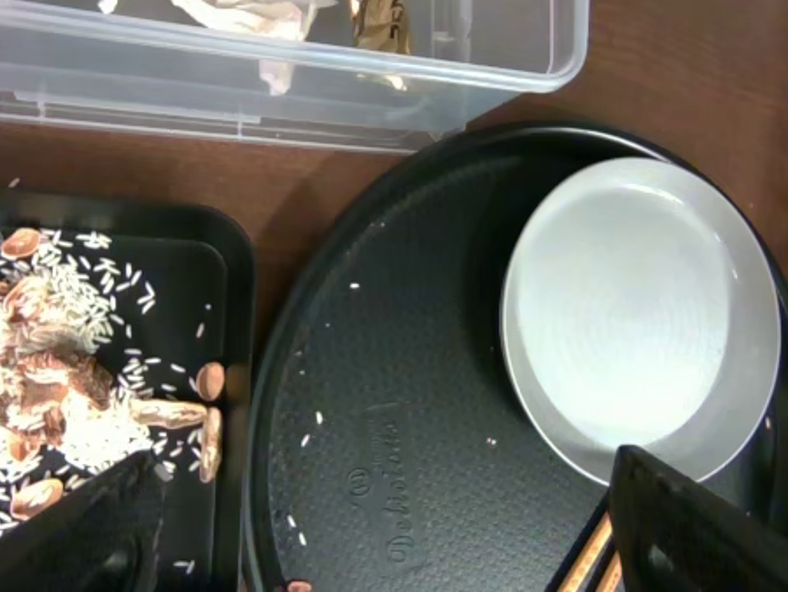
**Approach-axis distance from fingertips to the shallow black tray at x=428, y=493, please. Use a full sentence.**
Along the tool axis, the shallow black tray at x=428, y=493 sits beyond the tool tip by 15.0 centimetres.

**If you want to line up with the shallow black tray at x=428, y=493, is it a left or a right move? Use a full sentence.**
From the hand's current position, the shallow black tray at x=428, y=493 is to the right.

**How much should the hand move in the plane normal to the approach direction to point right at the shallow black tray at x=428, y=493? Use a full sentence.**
The sideways and vertical offset from the gripper's axis to the shallow black tray at x=428, y=493 is 2.0 centimetres right and 16.3 centimetres down.

